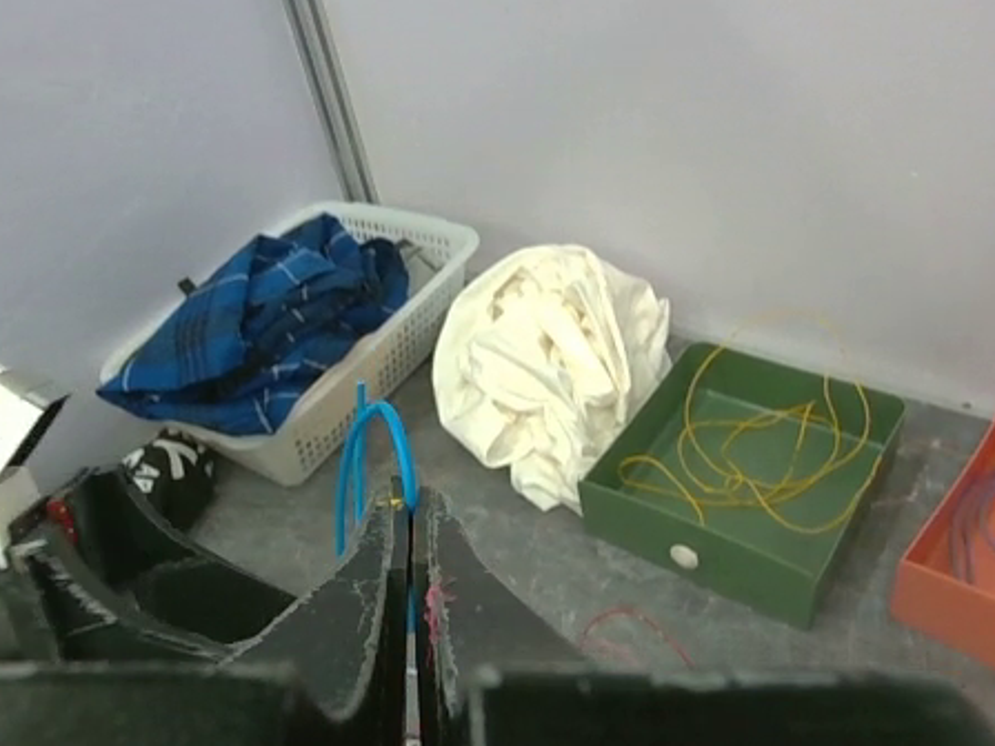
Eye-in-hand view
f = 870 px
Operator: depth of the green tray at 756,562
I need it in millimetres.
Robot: About 596 mm
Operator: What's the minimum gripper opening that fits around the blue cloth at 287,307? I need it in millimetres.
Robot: About 128 mm
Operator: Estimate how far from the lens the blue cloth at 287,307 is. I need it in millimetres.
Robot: About 747 mm
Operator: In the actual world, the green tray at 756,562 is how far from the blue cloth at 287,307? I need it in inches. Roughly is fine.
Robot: About 17 in
